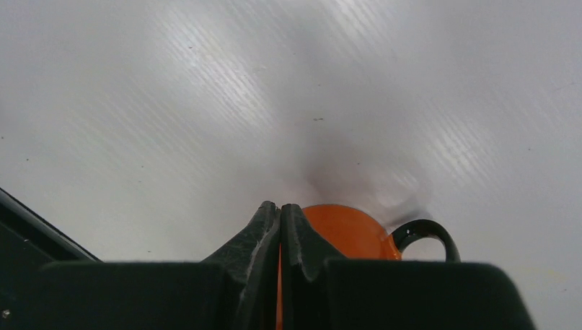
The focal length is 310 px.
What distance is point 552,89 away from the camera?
16.5 cm

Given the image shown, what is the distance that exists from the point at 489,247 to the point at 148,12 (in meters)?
0.253

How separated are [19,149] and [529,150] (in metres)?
0.311

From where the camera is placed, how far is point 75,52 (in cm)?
16.6

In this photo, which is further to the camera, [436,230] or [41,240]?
[41,240]

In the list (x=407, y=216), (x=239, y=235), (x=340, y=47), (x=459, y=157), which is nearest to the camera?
(x=239, y=235)

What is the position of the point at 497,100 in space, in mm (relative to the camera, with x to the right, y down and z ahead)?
(112, -35, 169)

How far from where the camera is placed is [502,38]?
0.155m

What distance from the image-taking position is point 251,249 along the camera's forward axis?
0.271ft

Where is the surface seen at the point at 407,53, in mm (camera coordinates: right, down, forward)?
(59, -57, 160)

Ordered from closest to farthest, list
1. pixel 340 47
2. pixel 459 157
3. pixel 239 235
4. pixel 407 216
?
pixel 239 235 → pixel 340 47 → pixel 459 157 → pixel 407 216

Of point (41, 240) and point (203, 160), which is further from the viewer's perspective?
point (41, 240)

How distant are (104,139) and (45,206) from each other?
0.076 meters

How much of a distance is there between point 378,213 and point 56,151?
0.209 metres

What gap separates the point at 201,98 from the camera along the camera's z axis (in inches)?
6.86

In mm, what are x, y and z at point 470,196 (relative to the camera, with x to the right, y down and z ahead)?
(112, 20, 195)

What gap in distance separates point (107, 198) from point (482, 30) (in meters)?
0.242

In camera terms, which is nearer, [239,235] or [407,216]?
[239,235]

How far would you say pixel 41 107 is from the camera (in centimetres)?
18.0

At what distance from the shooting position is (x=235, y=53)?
163mm

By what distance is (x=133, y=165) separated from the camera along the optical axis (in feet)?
0.639

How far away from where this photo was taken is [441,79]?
16.5 cm

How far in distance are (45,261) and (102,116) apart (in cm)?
13.5
